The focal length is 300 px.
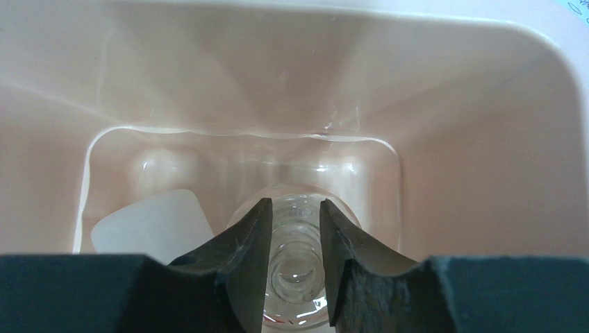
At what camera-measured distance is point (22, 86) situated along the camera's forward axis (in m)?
0.11

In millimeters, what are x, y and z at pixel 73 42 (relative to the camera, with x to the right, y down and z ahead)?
(-72, -41, 95)

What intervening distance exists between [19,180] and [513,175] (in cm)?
19.2

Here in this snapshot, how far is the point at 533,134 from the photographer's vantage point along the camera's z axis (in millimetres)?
88

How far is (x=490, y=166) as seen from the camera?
0.11 m

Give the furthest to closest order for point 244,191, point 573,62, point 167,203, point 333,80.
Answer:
point 244,191 → point 167,203 → point 333,80 → point 573,62

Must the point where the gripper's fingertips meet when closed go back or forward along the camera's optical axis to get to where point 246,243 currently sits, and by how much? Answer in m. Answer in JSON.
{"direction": "back", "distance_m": 0.062}

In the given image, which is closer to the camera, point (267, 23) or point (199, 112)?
point (267, 23)

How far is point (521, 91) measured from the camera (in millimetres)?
88

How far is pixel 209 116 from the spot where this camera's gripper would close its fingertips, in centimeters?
6.3

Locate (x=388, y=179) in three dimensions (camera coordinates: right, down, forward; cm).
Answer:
(6.6, 0.7, 21.7)

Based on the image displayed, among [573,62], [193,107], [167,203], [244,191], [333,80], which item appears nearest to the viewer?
[573,62]

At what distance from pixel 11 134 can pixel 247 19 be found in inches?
4.53

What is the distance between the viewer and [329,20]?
0.251ft

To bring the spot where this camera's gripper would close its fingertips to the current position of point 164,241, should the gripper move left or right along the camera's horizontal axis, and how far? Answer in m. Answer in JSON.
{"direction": "left", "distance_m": 0.069}

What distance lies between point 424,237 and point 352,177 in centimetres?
7.5

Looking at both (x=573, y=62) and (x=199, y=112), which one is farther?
(x=199, y=112)

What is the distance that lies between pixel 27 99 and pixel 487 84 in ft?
0.56

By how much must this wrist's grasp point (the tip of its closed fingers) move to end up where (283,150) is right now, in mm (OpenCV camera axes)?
(-9, -32, 58)

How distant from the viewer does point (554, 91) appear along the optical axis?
81 millimetres

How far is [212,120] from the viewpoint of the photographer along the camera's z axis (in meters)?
0.16

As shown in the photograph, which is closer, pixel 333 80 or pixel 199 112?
pixel 333 80

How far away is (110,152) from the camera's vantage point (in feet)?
0.60

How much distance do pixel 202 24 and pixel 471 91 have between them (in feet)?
0.29

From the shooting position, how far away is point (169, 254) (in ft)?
0.52

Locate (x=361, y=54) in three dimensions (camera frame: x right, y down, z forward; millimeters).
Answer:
(19, -35, 91)

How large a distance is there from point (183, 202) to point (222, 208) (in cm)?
3.7
